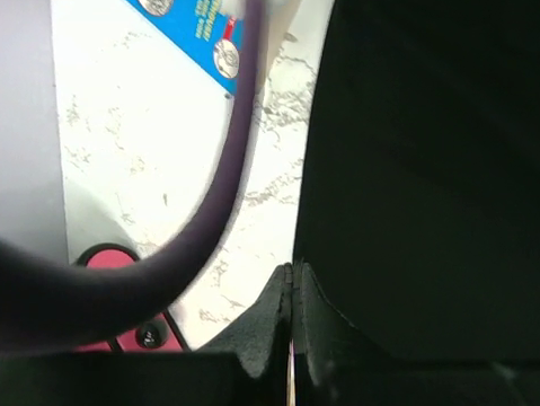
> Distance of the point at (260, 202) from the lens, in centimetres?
32.1
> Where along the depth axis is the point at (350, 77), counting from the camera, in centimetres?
24.9
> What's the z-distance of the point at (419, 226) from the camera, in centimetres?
24.7
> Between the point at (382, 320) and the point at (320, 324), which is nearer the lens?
point at (320, 324)
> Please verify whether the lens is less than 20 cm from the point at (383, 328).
No.
